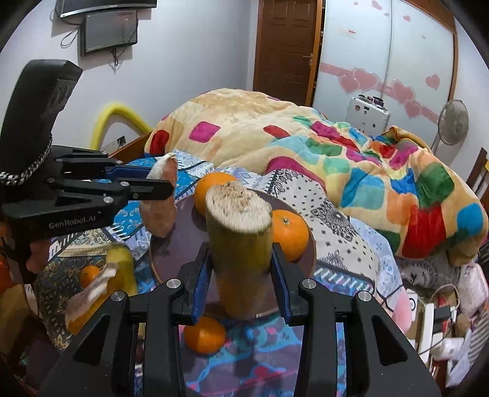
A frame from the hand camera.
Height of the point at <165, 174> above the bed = 10 centimeters
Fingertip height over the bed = 8 centimeters
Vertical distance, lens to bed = 19 centimeters
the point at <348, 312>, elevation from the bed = 12 centimeters
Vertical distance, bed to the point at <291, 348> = 0 centimeters
